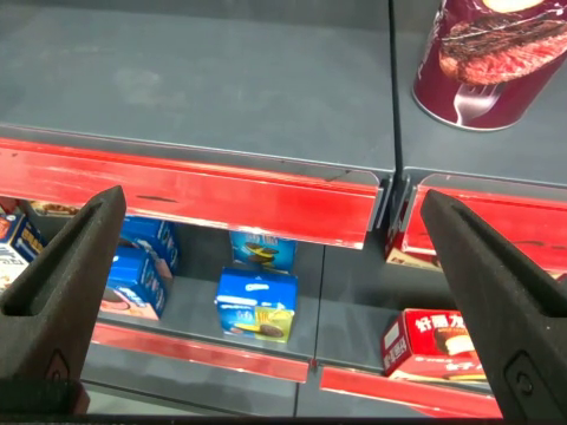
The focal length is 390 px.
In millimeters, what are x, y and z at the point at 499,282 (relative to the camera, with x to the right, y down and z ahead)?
(48, 16, 90)

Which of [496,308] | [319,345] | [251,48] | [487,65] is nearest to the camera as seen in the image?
[496,308]

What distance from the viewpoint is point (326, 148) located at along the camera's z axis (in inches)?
8.70

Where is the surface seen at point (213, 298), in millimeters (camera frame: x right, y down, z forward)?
(-113, 136, 603)

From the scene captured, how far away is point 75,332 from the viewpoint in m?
0.08

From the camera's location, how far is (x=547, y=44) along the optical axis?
0.609ft

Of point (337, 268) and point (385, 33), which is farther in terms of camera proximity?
point (337, 268)

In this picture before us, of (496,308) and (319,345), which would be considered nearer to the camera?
(496,308)

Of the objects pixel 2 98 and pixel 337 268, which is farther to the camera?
pixel 337 268

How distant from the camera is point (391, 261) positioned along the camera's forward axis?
637mm

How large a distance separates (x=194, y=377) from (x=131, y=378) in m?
0.18

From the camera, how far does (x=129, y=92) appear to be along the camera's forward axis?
246 millimetres

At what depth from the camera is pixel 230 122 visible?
23.2 cm

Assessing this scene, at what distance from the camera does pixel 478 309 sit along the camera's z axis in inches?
3.85

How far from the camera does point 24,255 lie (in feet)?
1.65

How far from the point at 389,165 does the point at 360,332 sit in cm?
42.0

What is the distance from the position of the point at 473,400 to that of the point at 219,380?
669 mm

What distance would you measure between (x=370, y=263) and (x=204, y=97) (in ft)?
1.52

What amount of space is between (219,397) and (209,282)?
0.55 metres

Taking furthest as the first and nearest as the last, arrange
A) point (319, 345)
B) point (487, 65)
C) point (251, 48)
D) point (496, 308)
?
1. point (319, 345)
2. point (251, 48)
3. point (487, 65)
4. point (496, 308)

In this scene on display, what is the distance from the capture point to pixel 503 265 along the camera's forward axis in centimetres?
9.6

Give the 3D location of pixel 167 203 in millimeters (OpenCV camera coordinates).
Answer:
(-73, -5, 234)

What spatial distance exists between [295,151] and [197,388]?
98.6 centimetres
